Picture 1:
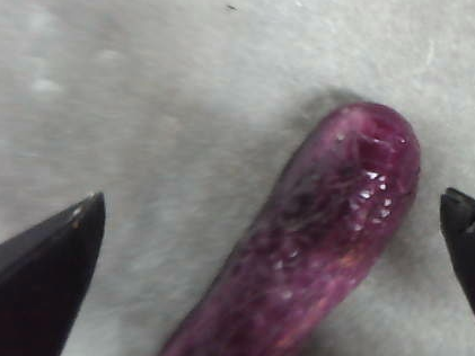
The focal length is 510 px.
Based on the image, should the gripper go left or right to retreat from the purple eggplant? Left
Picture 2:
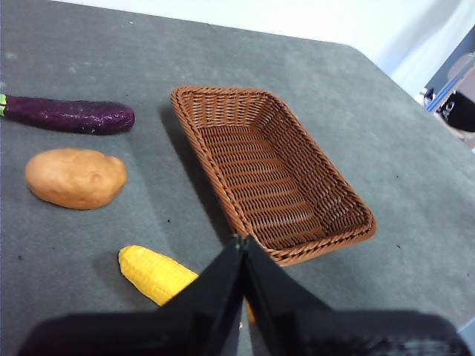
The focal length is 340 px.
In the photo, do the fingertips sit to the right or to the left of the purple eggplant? Right
